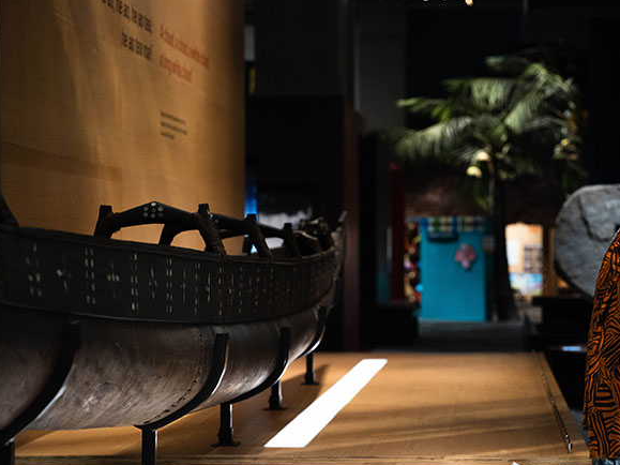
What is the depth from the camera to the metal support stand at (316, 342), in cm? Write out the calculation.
Edges: (320, 308), (310, 385)
True size across the view ≈ 38.8 cm
Apparent size = √((320 − 310)² + (385 − 308)²) = 78 px
Focal length ≈ 930 px
Depth = focal length × true size ÷ apparent size = 930 × 38.8 ÷ 78 = 462.6 cm
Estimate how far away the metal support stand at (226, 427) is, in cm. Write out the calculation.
Edges: (228, 402), (226, 446)
True size across the view ≈ 17.3 cm
Apparent size = √((228 − 226)² + (446 − 402)²) = 44 px
Depth = focal length × true size ÷ apparent size = 930 × 17.3 ÷ 44 = 365.7 cm
